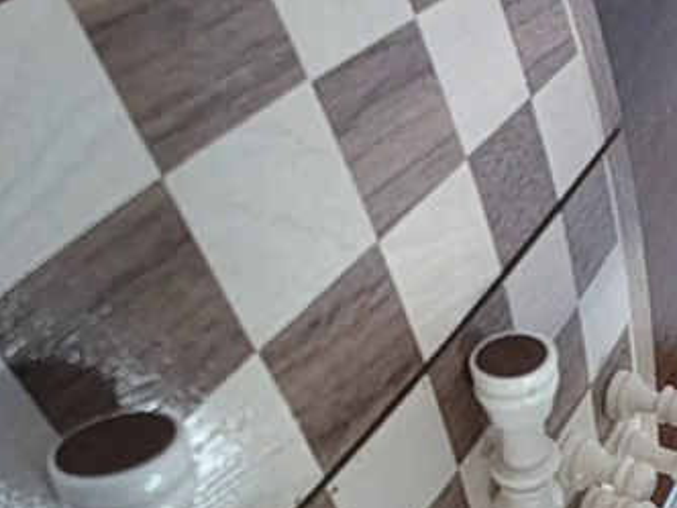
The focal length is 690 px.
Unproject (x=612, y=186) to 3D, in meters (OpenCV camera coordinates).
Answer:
(0.079, -0.020, 0.189)

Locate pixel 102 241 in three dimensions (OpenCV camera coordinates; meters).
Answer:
(-0.029, -0.002, 0.082)

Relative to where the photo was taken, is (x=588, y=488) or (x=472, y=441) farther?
(x=588, y=488)

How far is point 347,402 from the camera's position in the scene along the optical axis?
11.5cm

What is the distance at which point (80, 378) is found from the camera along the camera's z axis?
8.1 cm

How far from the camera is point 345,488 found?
117 millimetres

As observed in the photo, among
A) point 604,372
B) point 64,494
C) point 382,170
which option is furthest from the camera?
point 604,372

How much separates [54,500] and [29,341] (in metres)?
0.021

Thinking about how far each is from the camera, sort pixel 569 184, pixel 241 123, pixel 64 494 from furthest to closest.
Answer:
pixel 569 184 → pixel 241 123 → pixel 64 494

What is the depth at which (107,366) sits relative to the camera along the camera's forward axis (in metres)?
0.083

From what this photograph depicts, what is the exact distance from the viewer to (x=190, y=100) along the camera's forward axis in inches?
3.54

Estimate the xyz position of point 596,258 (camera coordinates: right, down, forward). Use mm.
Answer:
(72, 0, 183)

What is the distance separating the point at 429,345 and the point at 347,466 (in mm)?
29

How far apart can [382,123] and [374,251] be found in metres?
0.022

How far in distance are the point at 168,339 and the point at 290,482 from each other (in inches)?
1.36

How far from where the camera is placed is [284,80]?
10.1 cm

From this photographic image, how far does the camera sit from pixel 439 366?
13.3cm

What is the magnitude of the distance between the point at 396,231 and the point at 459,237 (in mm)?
20

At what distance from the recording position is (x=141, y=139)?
8.5cm

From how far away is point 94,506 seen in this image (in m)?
0.066

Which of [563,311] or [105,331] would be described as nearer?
[105,331]

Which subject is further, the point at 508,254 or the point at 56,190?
the point at 508,254
